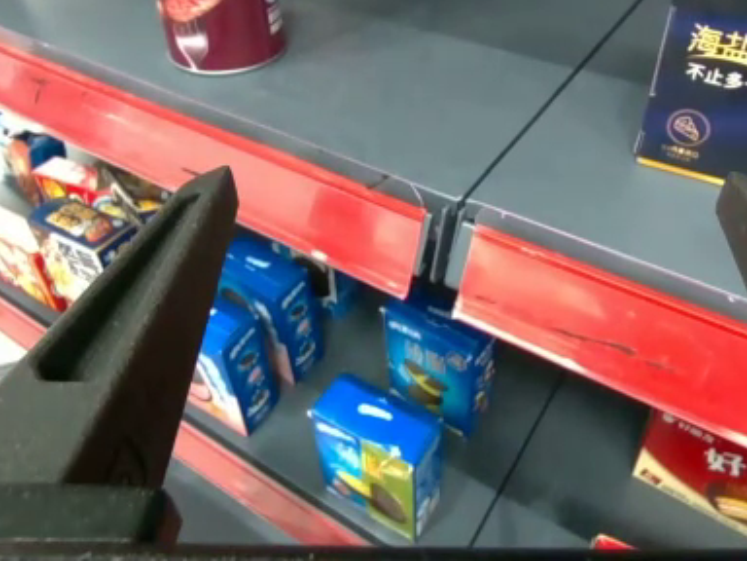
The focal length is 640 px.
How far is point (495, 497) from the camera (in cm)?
59.9
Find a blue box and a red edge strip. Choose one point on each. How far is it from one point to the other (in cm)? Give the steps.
Blue box: pixel (376, 435), depth ~ 51.0 cm
Red edge strip: pixel (220, 466), depth ~ 65.1 cm
Gap across the image ~ 19.3 cm
Depth gap = 65.1 - 51.0 = 14.1 cm
Total distance = sqrt(gap across the image**2 + depth gap**2) = sqrt(19.3**2 + 14.1**2) = 23.9 cm
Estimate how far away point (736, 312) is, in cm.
23.2
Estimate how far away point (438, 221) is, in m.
0.280
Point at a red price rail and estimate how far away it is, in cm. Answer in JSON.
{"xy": [592, 271], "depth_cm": 25.2}
